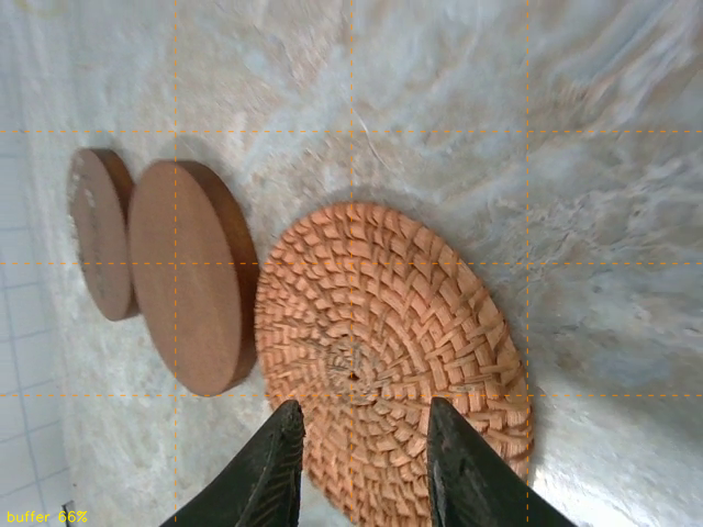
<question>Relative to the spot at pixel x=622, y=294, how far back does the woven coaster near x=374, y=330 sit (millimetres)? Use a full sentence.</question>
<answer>How much farther the woven coaster near x=374, y=330 is than the spot at pixel x=622, y=294 from the camera: 42 mm.</answer>
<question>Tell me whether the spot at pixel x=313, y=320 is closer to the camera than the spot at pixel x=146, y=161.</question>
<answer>Yes</answer>
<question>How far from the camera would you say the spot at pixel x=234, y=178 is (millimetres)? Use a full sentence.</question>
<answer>The spot at pixel x=234, y=178 has a depth from the camera of 171 mm.</answer>
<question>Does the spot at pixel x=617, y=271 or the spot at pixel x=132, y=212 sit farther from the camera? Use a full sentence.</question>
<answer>Between the spot at pixel x=617, y=271 and the spot at pixel x=132, y=212, the greater distance from the camera belongs to the spot at pixel x=132, y=212.</answer>
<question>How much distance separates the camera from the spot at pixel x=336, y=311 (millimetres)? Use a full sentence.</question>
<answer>The spot at pixel x=336, y=311 sits 135 mm from the camera.</answer>
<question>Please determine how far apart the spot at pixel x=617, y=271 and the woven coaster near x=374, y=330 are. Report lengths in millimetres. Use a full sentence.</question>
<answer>The spot at pixel x=617, y=271 and the woven coaster near x=374, y=330 are 65 mm apart.</answer>
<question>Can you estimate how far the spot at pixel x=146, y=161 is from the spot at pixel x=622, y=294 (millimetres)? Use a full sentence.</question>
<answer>The distance separating the spot at pixel x=622, y=294 and the spot at pixel x=146, y=161 is roughly 224 mm.</answer>
